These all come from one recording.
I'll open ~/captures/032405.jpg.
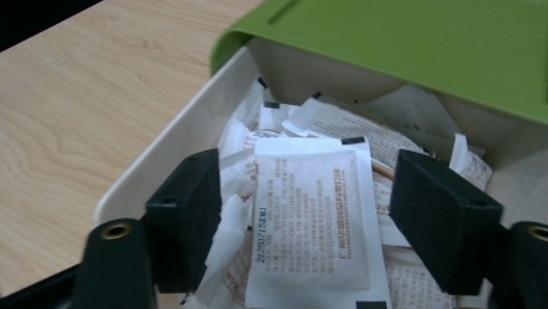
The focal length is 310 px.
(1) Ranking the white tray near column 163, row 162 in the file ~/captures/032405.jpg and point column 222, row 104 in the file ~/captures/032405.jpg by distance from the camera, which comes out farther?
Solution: point column 222, row 104 in the file ~/captures/032405.jpg
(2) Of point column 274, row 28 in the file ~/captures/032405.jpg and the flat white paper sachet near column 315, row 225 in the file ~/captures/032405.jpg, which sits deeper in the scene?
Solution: point column 274, row 28 in the file ~/captures/032405.jpg
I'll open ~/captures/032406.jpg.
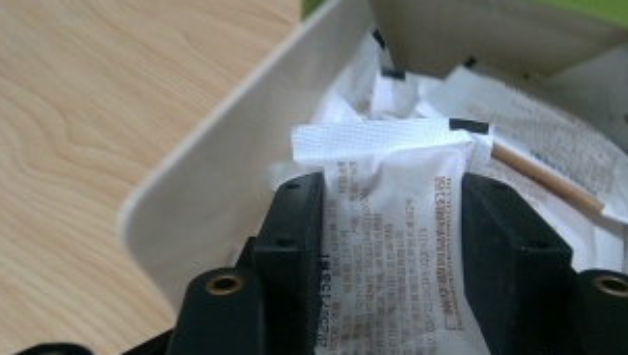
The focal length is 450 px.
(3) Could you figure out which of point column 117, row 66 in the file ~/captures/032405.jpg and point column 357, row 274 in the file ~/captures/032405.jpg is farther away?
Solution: point column 117, row 66 in the file ~/captures/032405.jpg
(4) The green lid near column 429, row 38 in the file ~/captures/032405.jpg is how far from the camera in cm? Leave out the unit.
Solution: 13.7
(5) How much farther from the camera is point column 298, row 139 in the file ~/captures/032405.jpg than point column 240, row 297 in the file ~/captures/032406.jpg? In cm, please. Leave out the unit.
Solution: 7.3
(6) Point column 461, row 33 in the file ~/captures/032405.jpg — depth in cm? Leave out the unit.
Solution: 14.1
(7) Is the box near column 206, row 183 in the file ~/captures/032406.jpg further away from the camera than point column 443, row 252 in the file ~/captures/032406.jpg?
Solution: yep
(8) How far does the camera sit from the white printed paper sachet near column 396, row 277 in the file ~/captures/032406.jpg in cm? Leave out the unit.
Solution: 9.1
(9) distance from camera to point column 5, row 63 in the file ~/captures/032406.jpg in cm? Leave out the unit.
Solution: 33.8
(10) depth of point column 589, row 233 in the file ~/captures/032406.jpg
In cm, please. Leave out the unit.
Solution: 11.1
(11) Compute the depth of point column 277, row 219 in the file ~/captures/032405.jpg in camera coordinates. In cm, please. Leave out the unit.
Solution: 12.1
